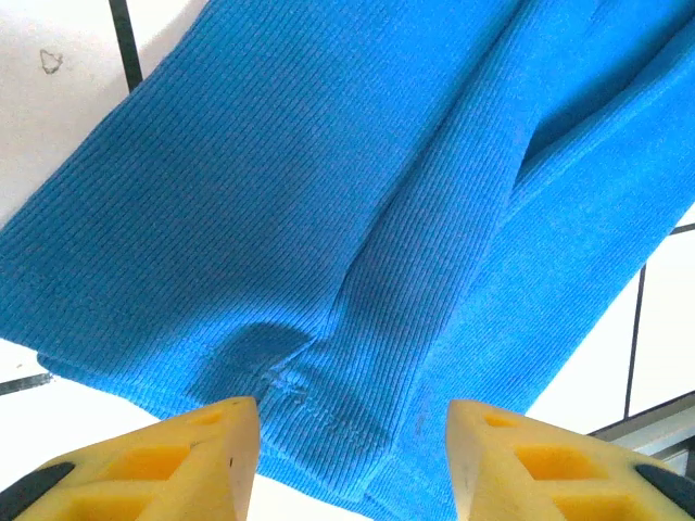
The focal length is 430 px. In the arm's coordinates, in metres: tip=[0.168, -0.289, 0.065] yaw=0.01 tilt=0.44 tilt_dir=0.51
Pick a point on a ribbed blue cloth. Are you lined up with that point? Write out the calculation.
Ribbed blue cloth: pixel (361, 214)
Spot straight below the gripper: (301, 347)
Offset right in the picture: about 0.021 m
Offset up in the picture: about 0.038 m
Picture right, in the arm's axes = (cos(yaw), sin(yaw)) = (cos(0.01), sin(0.01)) = (1.000, 0.010)
Picture up, in the arm's axes = (-sin(yaw), cos(yaw)) = (-0.010, 1.000)
Move = offset right * picture right + offset up * picture up = 0.021 * (1.000, 0.010) + 0.038 * (-0.010, 1.000) = (0.021, 0.038) m
New position = tip + move = (0.168, -0.289) + (0.021, 0.038) = (0.189, -0.251) m
Length of the move = sqrt(0.021^2 + 0.038^2) = 0.043 m
Lined up (within 0.02 m)? 0.043 >= 0.02, so no
